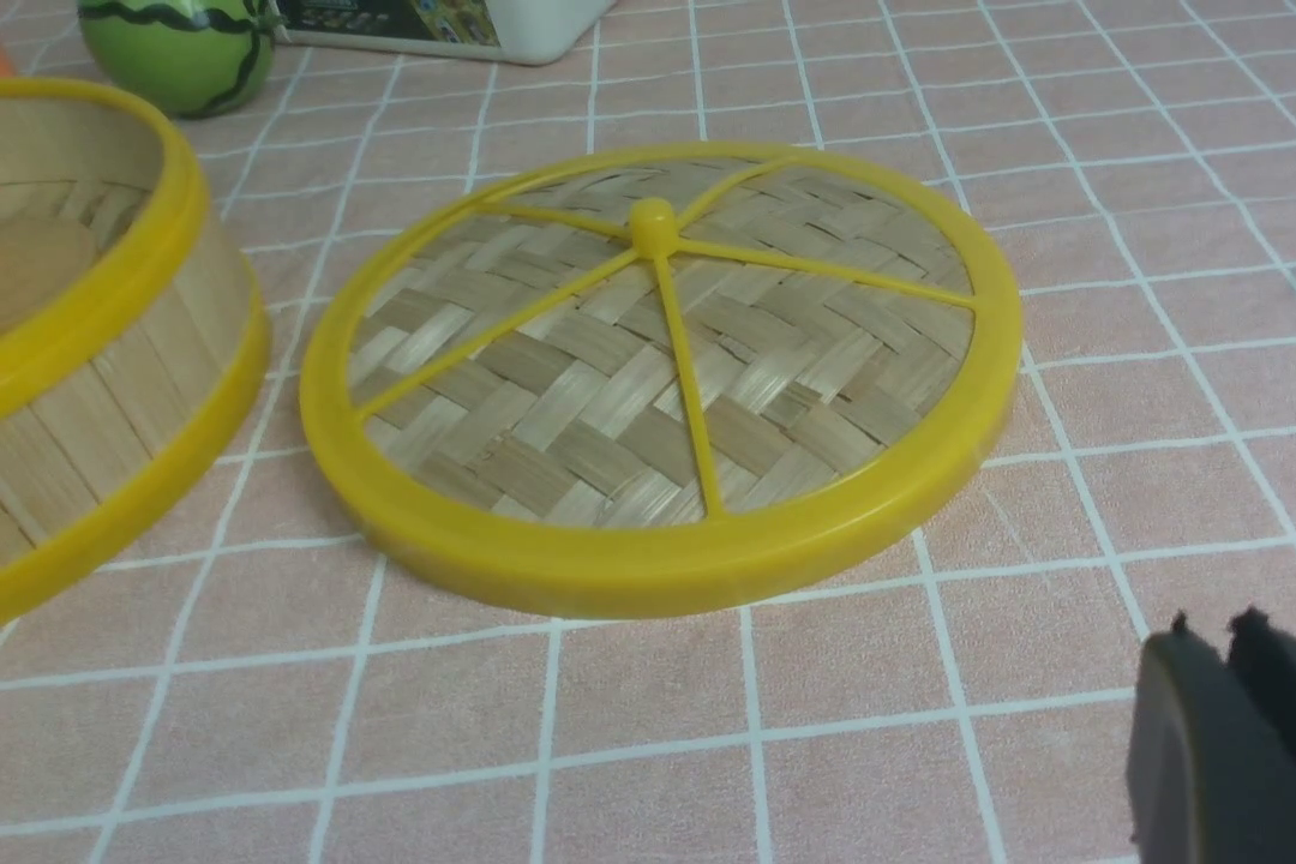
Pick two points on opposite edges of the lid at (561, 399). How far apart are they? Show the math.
Actual size: about 21.0 cm
Opposite edges: (310, 444), (1022, 317)
Size in pixels = sqrt((1022 - 310)^2 + (444 - 317)^2) = 723 px
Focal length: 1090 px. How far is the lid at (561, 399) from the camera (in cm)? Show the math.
Distance from the camera = focal length * actual size / size in pixels = 1090 * 21.0 / 723 = 31.7 cm
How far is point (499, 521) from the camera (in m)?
0.281
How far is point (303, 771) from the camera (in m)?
0.252
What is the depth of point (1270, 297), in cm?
36.3
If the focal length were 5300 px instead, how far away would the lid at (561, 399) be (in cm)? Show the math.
Distance from the camera = focal length * actual size / size in pixels = 5300 * 21.0 / 723 = 153.9 cm
